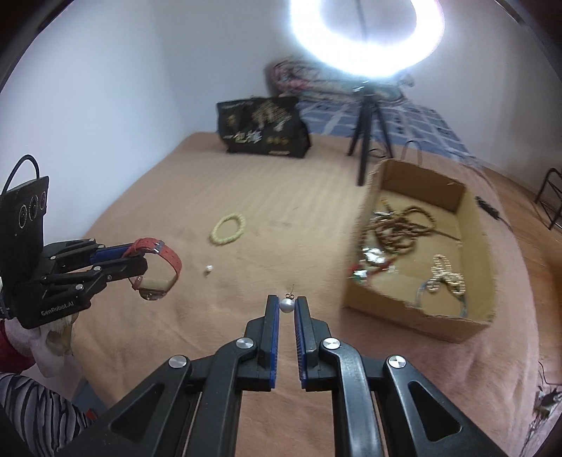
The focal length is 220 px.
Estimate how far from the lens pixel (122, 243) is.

Estimated at 34.4 cm.

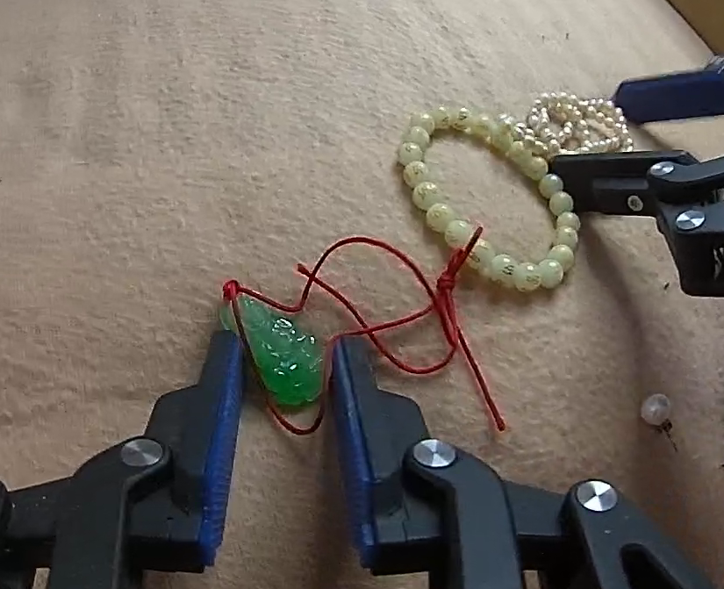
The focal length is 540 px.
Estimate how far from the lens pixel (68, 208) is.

Estimated at 12.5 cm.

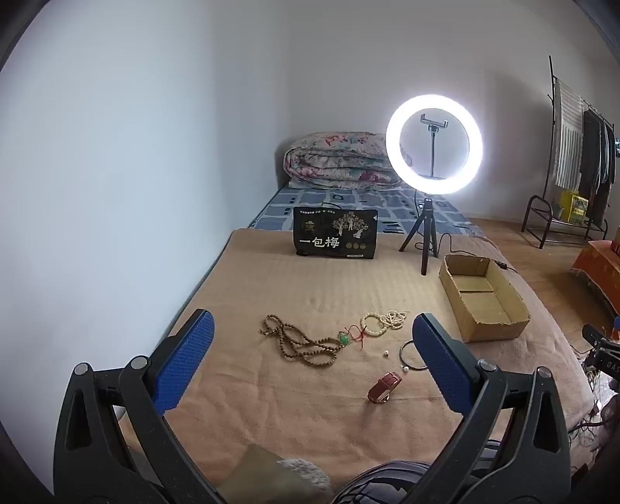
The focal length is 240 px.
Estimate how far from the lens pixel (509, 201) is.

Estimated at 166.7 cm.

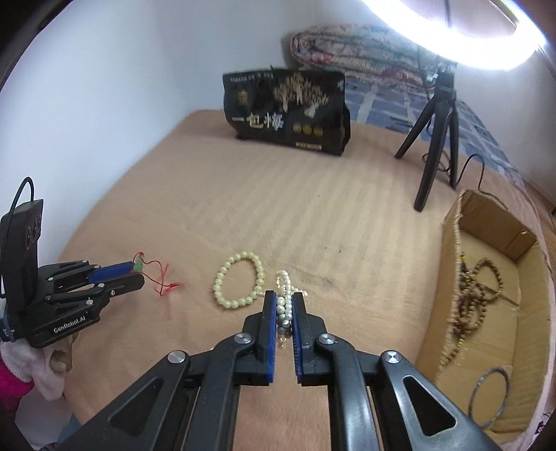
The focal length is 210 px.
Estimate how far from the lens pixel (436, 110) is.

Estimated at 18.0 cm.

